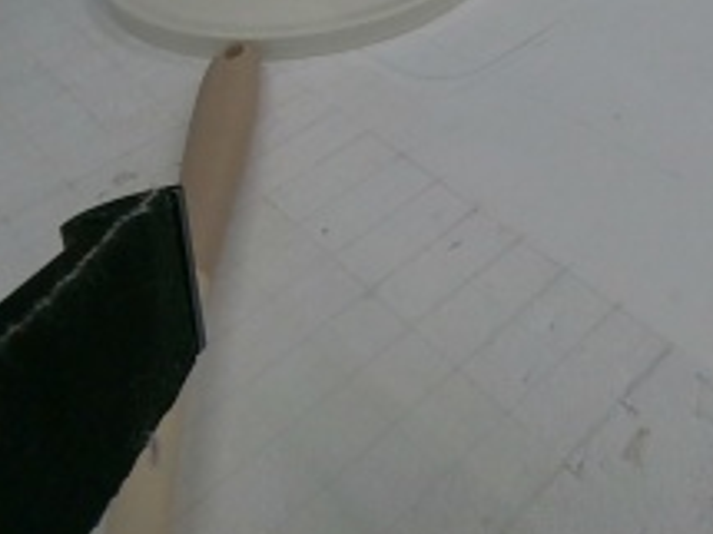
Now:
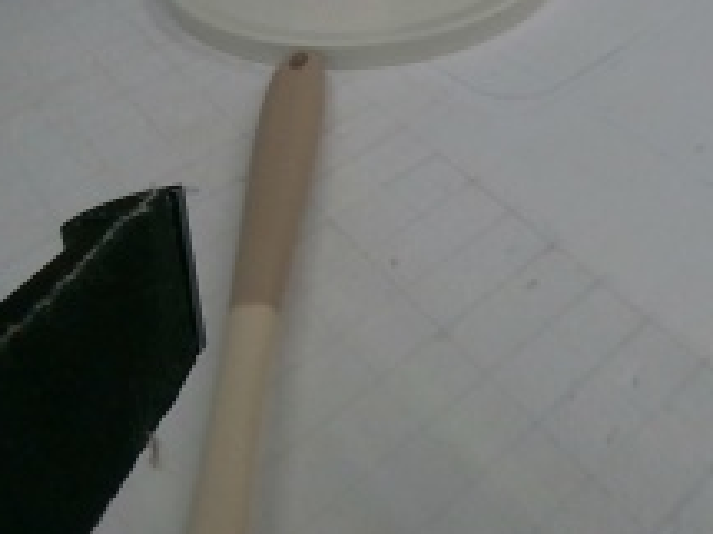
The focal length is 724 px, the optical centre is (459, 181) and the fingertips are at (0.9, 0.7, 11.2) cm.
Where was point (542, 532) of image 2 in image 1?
[460, 464]
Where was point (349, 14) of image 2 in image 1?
[283, 8]
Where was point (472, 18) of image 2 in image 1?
[402, 7]
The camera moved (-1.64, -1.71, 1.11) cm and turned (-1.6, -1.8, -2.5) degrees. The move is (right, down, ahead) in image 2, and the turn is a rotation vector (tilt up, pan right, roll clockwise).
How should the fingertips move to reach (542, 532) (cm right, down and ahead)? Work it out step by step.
Same point in image 1: (460, 464)
Lens distortion: small
With the camera's turn undone = (460, 464) rotated by (1.6, 1.8, 2.5) degrees = (471, 441)
Parallax in y = 441 - 532 = -91 px
Pixels from centre = 441 - 181 = 260 px
Depth = (focal length × move down - pixels from centre × move ahead) / parallax = (724 × (-1.71) - 260 × 1.11) / (-91) = (-1238.04 - 288.6) / (-91) = -1526.64 / (-91) = 16.8 cm
Right of the camera = (x - centre x) × depth / focal length = (542 - 459) × 16.8 / 724 = 1.9 cm
Down from the camera = (y - centre y) × depth / focal length = (532 - 181) × 16.8 / 724 = 8.1 cm
Offset = (right, down, depth) - fingertips = (1.9, 8.1, 16.8) - (0.9, 0.7, 11.2) = (1.0, 7.4, 5.6) cm
Between the fingers? no
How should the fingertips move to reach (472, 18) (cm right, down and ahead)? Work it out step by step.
Same point in image 1: (402, 7)
Lens distortion: small
With the camera's turn undone = (402, 7) rotated by (1.6, 1.8, 2.5) degrees = (433, -16)
Parallax in x = 433 - 472 = -39 px
Pixels from centre = 433 - 459 = -26 px
Depth = (focal length × move right - pixels from centre × move ahead) / parallax = (724 × (-1.64) - (-26) × 1.11) / (-39) = (-1187.36 - (-28.86)) / (-39) = -1158.5 / (-39) = 29.7 cm
Right of the camera = (x - centre x) × depth / focal length = (472 - 459) × 29.7 / 724 = 0.5 cm
Down from the camera = (y - centre y) × depth / focal length = (18 - 181) × 29.7 / 724 = -6.7 cm
Offset = (right, down, depth) - fingertips = (0.5, -6.7, 29.7) - (0.9, 0.7, 11.2) = (-0.4, -7.4, 18.5) cm
Between the fingers? no
